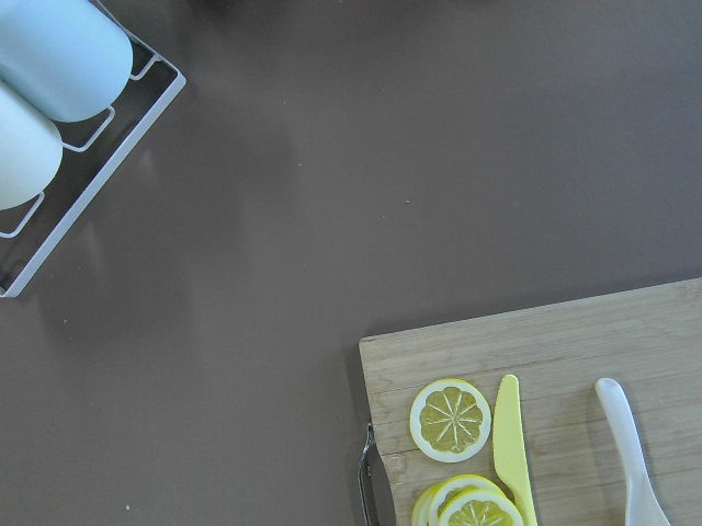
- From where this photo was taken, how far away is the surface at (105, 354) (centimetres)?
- 39.9 centimetres
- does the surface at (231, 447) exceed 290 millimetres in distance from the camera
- Yes
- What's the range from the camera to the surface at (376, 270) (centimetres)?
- 39.5 centimetres
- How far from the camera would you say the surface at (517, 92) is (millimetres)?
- 400 millimetres
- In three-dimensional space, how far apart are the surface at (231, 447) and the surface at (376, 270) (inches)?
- 6.9 inches
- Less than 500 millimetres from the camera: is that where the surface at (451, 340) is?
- Yes
